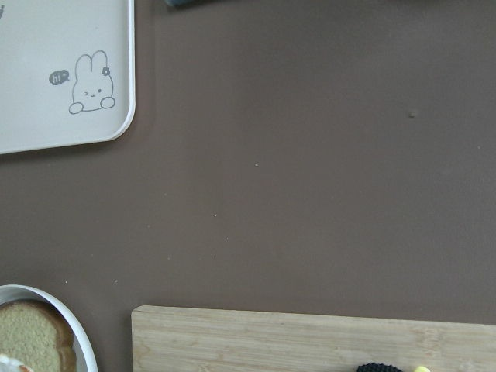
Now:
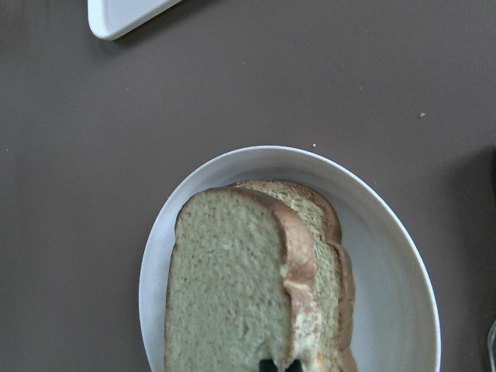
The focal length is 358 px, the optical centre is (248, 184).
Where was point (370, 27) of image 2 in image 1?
[102, 222]
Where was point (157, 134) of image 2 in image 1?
out of view
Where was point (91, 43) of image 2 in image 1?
out of view
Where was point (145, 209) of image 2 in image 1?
out of view
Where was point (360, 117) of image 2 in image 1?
[91, 275]
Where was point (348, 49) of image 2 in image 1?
[90, 231]
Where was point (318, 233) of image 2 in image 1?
[54, 345]
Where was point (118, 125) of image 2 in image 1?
out of view
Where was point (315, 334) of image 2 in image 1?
out of view
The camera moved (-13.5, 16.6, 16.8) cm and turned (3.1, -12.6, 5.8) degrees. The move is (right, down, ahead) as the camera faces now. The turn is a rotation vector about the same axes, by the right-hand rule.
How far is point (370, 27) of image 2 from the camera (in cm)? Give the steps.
Match in image 1: (102, 222)
Lens distortion: small
With the camera's turn undone = (102, 222) rotated by (-3.1, 12.6, -5.8) degrees = (192, 249)
Parallax in y = 249 - 27 = 222 px
Pixels from centre = 249 - 184 = 65 px
Depth = (focal length * move down - pixels from centre * move ahead) / parallax = (358 * 16.6 - 65 * 16.8) / 222 = (5942.8 - 1092) / 222 = 4850.8 / 222 = 21.9 cm
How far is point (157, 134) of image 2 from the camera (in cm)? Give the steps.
Match in image 1: out of view, so can't triangulate
Depth by eye ≈ 31.1 cm
